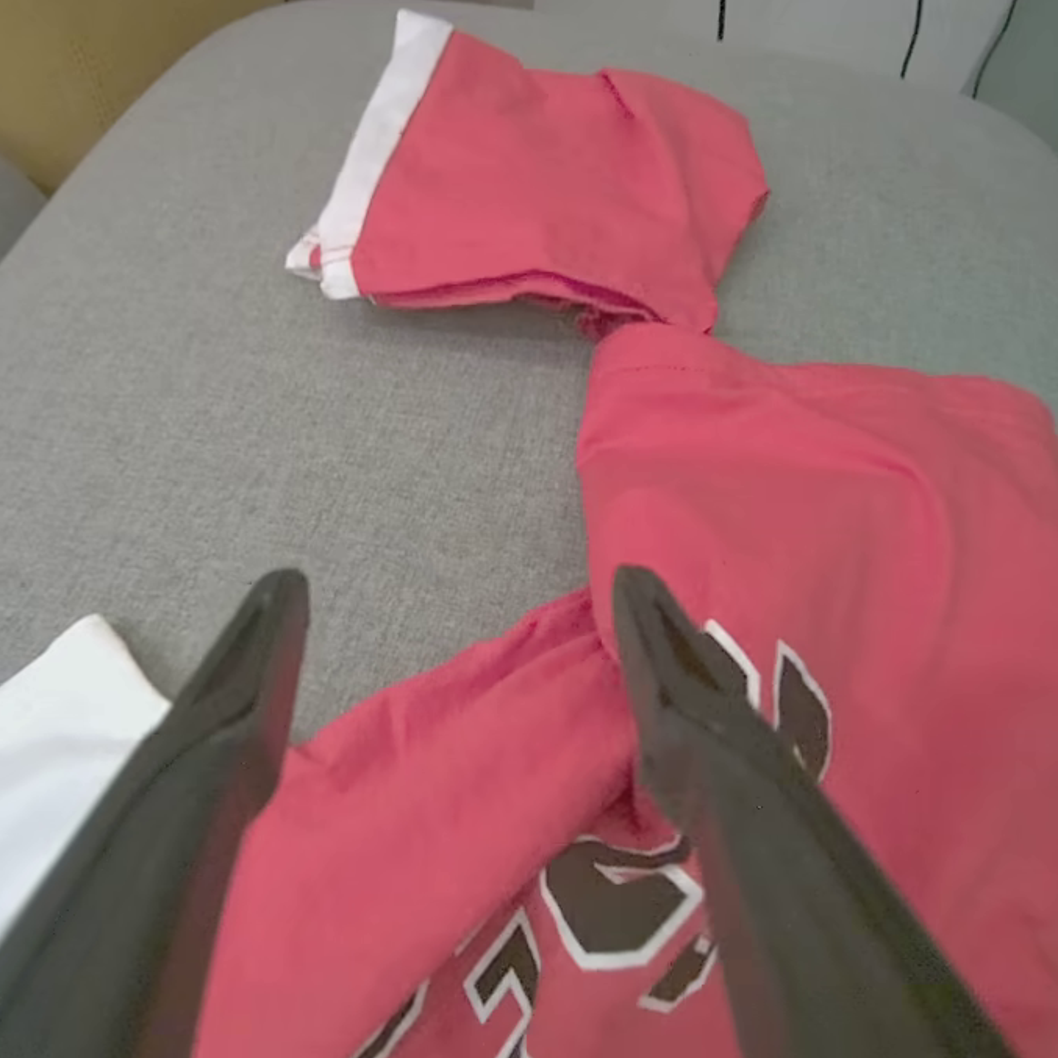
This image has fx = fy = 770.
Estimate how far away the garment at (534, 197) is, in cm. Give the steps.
Real size: about 14.9 cm
Opposite edges: (348, 148), (732, 250)
Size in pixels = sqrt((732 - 348)^2 + (250 - 148)^2) = 397 px
Distance from the camera = focal length * real size / size in pixels = 770 * 14.9 / 397 = 28.9 cm
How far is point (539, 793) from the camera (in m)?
0.17
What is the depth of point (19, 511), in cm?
25.5
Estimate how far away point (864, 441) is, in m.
0.23
